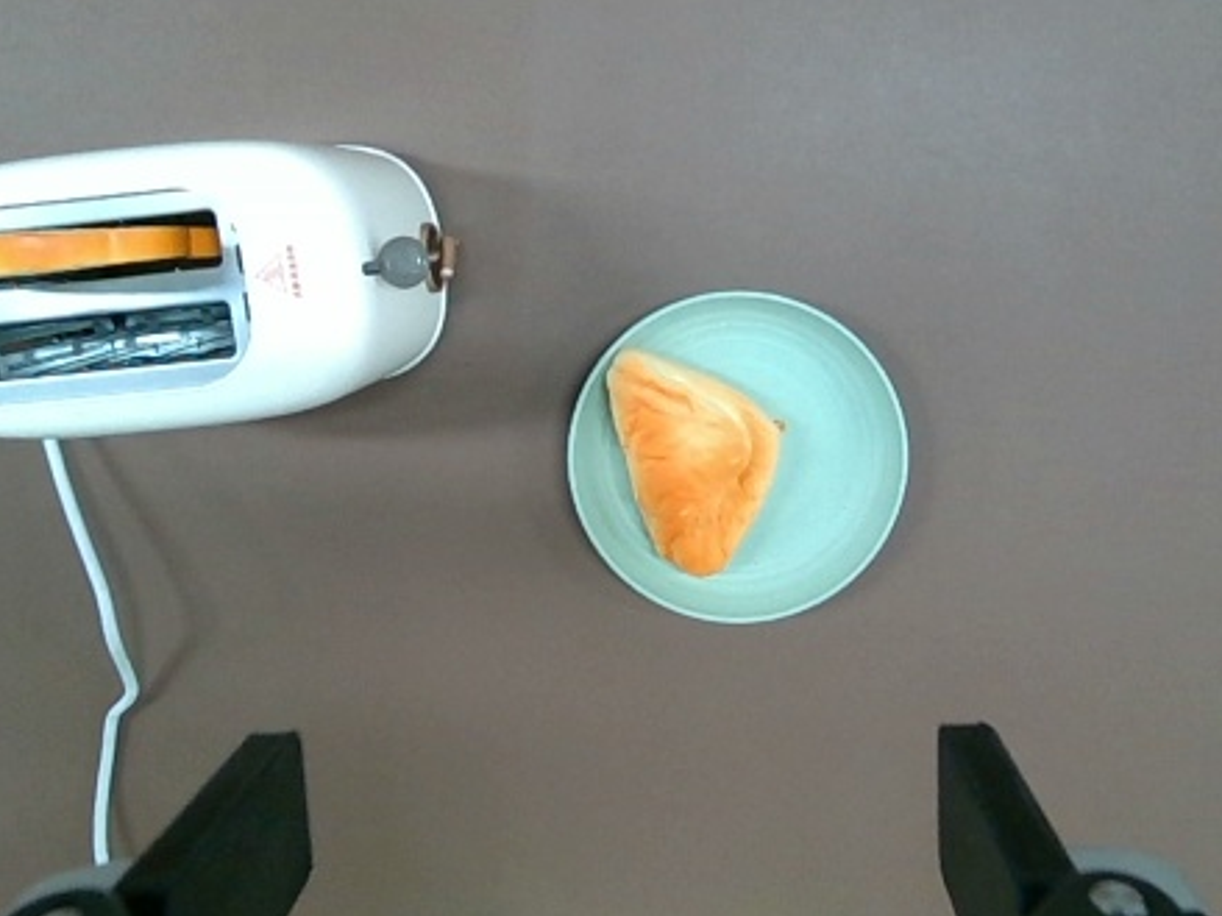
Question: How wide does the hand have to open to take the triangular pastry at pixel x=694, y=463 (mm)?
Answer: Best guess: 96 mm.

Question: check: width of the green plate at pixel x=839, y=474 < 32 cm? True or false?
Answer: True.

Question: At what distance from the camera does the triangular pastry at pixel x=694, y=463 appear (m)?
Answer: The depth is 0.604 m.

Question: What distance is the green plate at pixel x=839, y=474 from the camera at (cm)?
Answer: Roughly 64.7 cm from the viewpoint.

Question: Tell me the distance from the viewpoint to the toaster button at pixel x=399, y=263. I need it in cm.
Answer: The camera is 50.1 cm from the toaster button at pixel x=399, y=263.

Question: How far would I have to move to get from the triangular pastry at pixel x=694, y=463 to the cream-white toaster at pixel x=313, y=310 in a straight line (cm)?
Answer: Estimated: 22.5 cm.

